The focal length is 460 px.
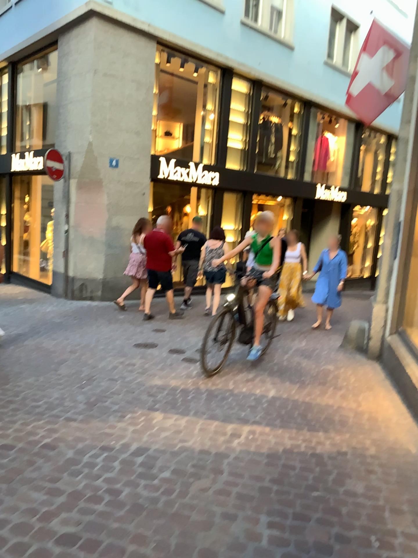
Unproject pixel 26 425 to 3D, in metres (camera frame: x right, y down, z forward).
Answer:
(-1.23, 1.03, 3.13)

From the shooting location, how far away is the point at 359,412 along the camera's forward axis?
13.0 ft

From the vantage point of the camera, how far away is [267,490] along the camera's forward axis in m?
2.55

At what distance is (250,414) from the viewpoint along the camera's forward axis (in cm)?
371

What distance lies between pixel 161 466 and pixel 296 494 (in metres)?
0.78

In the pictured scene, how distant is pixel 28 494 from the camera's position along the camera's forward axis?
2.31 m

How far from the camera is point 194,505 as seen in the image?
2.34 meters

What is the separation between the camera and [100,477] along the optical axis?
2.54 metres

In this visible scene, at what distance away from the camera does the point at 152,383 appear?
427 cm

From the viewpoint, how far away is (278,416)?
3.71m

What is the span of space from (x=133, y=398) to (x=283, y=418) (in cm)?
123

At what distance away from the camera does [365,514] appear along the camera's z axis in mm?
2375

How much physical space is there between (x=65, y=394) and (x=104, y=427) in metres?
0.71

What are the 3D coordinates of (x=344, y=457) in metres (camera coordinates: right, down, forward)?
(0.89, 1.21, 3.04)

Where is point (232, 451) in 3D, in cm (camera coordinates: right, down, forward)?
(16, 116, 301)
